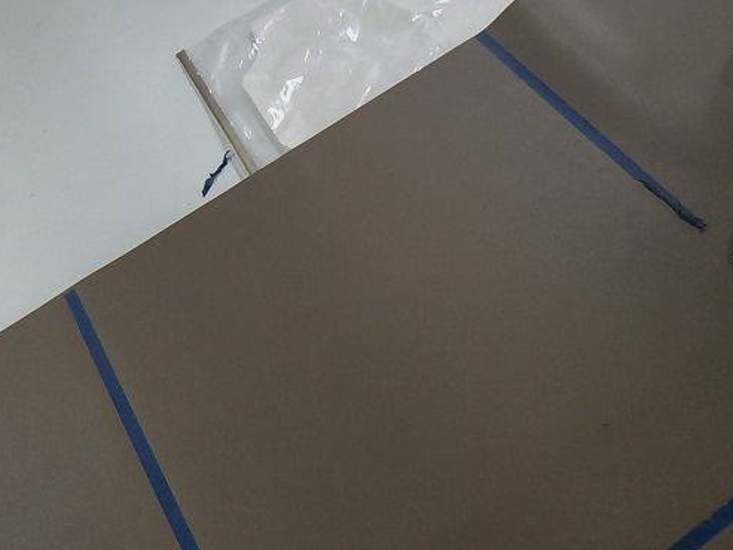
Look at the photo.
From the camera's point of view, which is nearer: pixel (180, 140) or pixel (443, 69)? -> pixel (443, 69)
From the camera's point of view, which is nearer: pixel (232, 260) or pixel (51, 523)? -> pixel (51, 523)
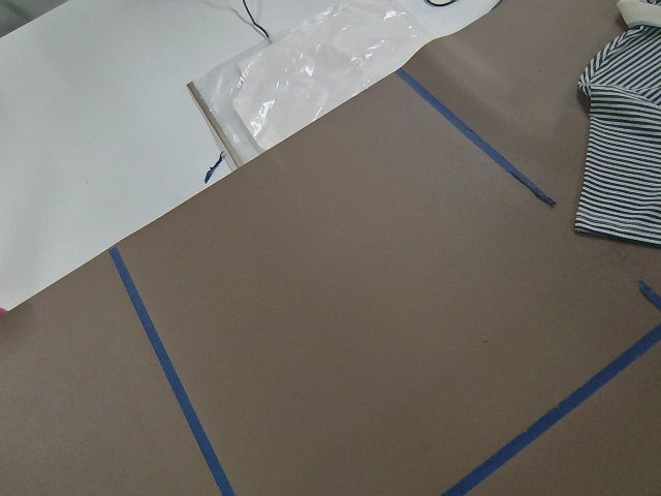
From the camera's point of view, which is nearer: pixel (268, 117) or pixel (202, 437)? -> pixel (202, 437)
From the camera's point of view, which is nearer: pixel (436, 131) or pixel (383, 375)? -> pixel (383, 375)
